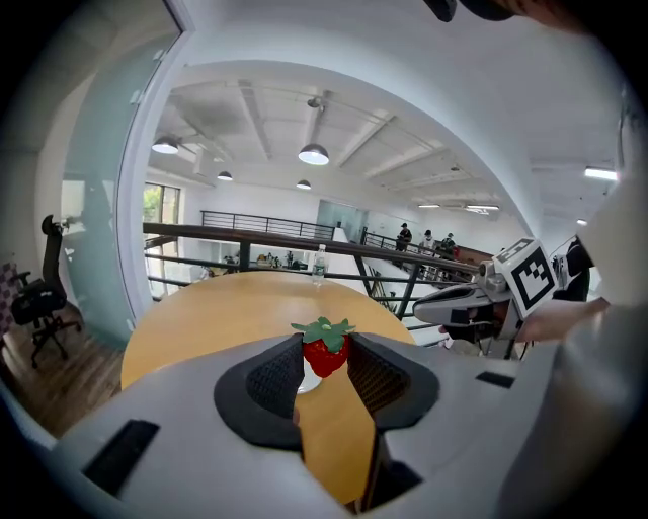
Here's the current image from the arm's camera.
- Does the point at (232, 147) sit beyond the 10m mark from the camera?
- No.
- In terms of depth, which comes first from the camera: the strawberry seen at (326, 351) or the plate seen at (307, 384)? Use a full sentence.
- In this photo, of the strawberry seen at (326, 351) and the plate seen at (307, 384), the one closer to the camera is the strawberry.
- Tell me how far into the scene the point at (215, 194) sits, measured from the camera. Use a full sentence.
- Along the camera's viewing axis, the point at (215, 194) is 5.30m out.
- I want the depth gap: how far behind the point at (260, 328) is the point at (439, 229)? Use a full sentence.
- The depth gap between the point at (260, 328) and the farther point at (439, 229) is 6.12m.
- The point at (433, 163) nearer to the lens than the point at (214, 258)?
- Yes.
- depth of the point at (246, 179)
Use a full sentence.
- From where the picture was taken, the point at (246, 179) is about 5.48m away.
